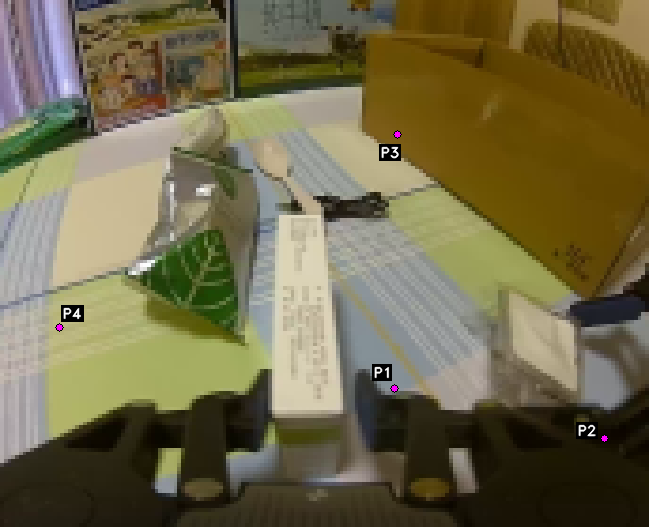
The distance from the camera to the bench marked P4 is twenty-three centimetres.
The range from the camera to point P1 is twenty-one centimetres.
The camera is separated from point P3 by forty-one centimetres.
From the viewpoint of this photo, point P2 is twelve centimetres away.
